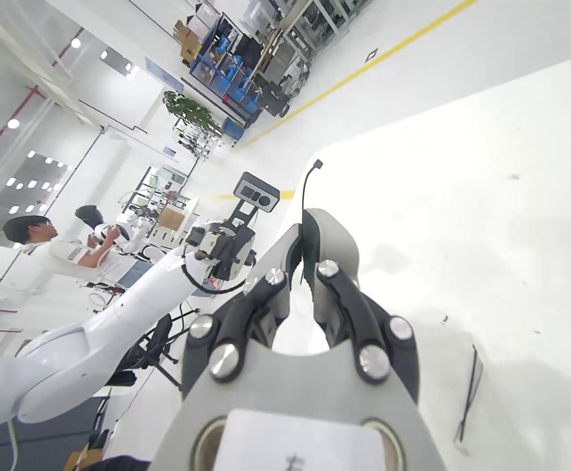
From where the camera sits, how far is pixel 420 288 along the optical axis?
28.8 cm

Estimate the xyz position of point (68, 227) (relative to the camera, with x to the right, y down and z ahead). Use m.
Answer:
(-5.392, 0.171, 4.582)

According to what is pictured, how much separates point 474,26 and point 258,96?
10.883ft

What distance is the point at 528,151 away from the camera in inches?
10.49

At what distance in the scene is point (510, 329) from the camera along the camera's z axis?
211mm

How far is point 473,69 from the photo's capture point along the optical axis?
1.197 metres

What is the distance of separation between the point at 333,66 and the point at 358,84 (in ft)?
3.458

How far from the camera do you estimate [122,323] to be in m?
0.354

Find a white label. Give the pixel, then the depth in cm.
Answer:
(294,438), 4.6 cm

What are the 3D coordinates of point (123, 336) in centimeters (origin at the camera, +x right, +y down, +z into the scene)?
(-32.6, 21.1, 36.2)

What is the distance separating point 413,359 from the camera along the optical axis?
0.202ft

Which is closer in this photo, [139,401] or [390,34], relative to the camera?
[390,34]

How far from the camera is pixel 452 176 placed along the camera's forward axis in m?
0.326

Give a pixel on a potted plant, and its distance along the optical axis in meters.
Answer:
(191,112), 4.845 meters

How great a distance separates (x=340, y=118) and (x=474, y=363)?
2265 millimetres

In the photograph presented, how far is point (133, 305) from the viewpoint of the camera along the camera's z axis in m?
0.353

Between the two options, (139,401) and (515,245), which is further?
(139,401)

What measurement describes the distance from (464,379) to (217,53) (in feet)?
18.045

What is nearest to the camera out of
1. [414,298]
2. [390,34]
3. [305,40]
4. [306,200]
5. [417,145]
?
[414,298]
